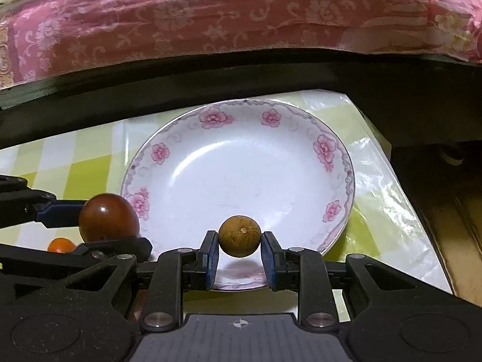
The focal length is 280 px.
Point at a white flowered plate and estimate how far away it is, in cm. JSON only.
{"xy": [264, 161], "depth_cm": 25.3}
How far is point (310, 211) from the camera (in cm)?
21.0
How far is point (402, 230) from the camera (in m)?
0.194
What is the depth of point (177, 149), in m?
0.260
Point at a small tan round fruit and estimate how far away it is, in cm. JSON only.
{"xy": [239, 233], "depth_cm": 13.8}
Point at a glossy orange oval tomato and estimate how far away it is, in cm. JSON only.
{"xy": [60, 245], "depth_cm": 19.0}
